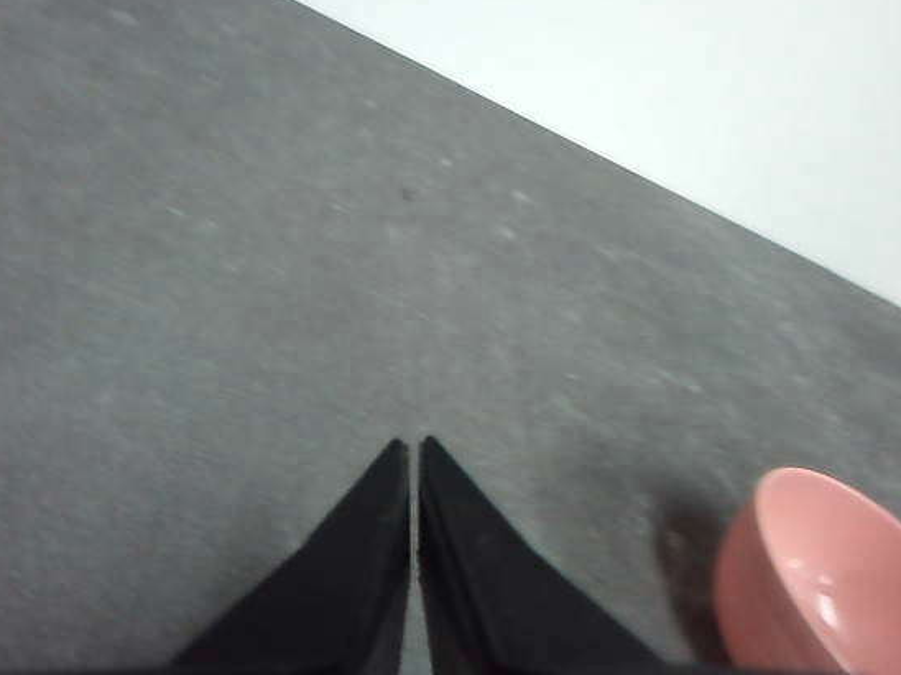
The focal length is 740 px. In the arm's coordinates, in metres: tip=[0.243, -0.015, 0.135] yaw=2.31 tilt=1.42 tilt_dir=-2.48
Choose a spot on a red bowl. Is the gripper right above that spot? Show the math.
Red bowl: pixel (826, 578)
Going straight down, the gripper lands: below the picture
Offset right in the picture ≈ 0.245 m
Offset up in the picture ≈ 0.126 m
Picture right, in the arm's axes = (cos(yaw), sin(yaw)) = (cos(2.31), sin(2.31)) = (-0.674, 0.739)
Picture up, in the arm's axes = (-sin(yaw), cos(yaw)) = (-0.739, -0.674)
Move = offset right * picture right + offset up * picture up = 0.245 * (-0.674, 0.739) + 0.126 * (-0.739, -0.674) = (-0.258, 0.096) m
Goal = tip + move = (0.243, -0.015) + (-0.258, 0.096) = (-0.015, 0.081) m
Distance to move = sqrt((-0.258)^2 + 0.096^2) = 0.275 m
Lined up (within 0.02 m)? 0.275 >= 0.02, so no
